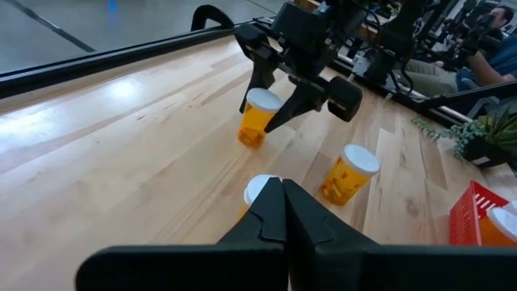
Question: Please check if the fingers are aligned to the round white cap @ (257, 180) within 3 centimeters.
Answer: no

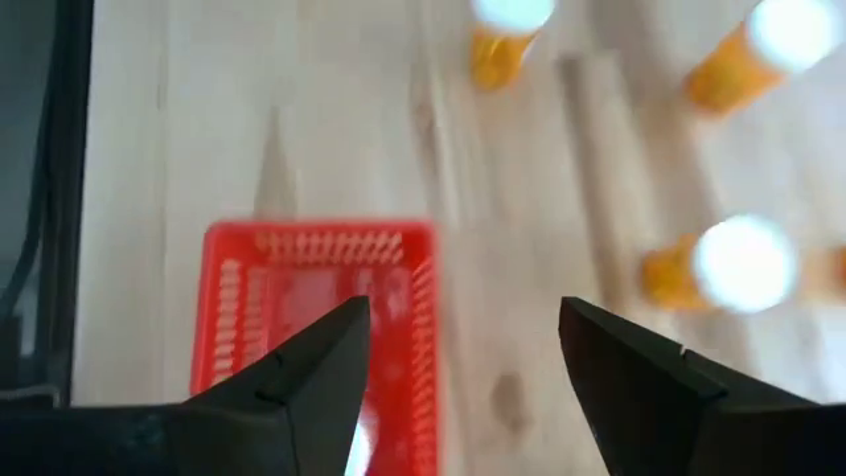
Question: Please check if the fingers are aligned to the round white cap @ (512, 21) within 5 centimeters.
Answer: no

